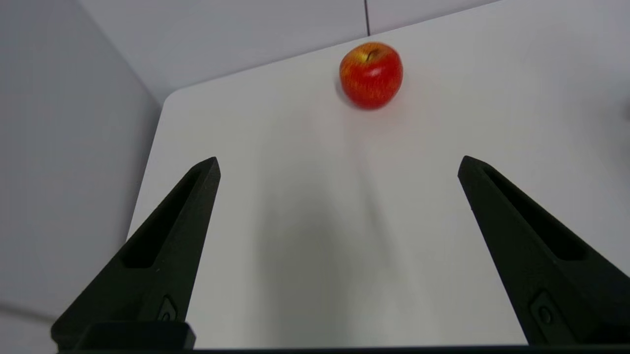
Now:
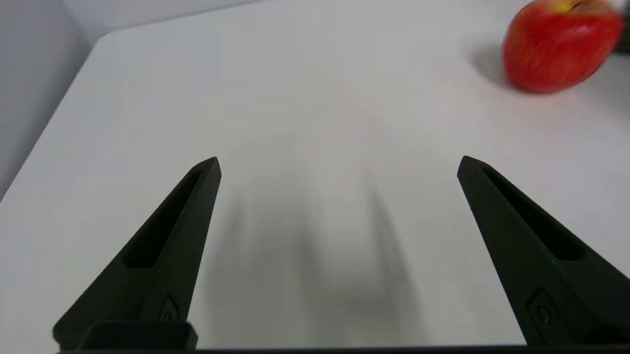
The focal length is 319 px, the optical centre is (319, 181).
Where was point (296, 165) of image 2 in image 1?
[353, 247]
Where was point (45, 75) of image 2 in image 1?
[130, 144]
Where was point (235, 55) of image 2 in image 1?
[288, 118]
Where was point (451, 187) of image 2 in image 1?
[494, 278]
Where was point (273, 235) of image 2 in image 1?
[339, 318]
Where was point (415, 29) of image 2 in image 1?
[459, 86]
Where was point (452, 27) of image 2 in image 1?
[496, 85]
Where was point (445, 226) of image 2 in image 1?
[488, 320]
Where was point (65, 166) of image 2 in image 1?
hidden
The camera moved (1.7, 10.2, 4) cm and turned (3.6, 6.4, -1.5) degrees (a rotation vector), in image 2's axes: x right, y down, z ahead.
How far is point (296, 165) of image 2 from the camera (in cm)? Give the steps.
In image 1: (353, 247)
Lens distortion: small
With the camera's turn undone = (353, 247) rotated by (-3.6, -6.4, 1.5) degrees = (315, 268)
Disparity in y = 268 - 165 = 103 px
Pixels from centre = 268 - 181 = 87 px
Depth = (focal length · move down - pixels from centre · move ahead) / disparity = (319 · 10.2 - 87 · 4) / 103 = (3253.8 - 348) / 103 = 2905.8 / 103 = 28.2 cm
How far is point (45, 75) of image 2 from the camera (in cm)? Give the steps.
In image 1: (130, 144)
Lens distortion: small
With the camera's turn undone = (130, 144) rotated by (-3.6, -6.4, 1.5) degrees = (80, 156)
Disparity in y = 156 - 75 = 81 px
Pixels from centre = 156 - 181 = -25 px
Depth = (focal length · move down - pixels from centre · move ahead) / disparity = (319 · 10.2 - (-25) · 4) / 81 = (3253.8 - (-100)) / 81 = 3353.8 / 81 = 41.4 cm
